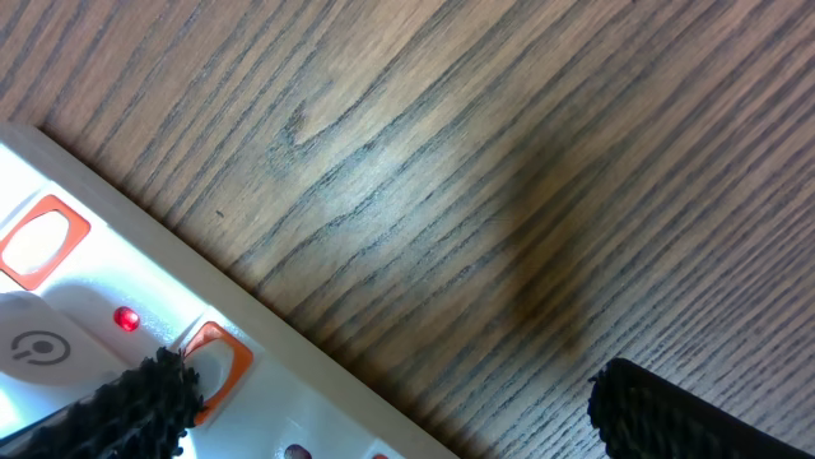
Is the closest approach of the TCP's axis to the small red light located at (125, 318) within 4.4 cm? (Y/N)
N
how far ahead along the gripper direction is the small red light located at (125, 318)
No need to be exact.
The small red light located at (125, 318) is 1 cm ahead.
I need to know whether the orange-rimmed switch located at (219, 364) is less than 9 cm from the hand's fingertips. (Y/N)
Y
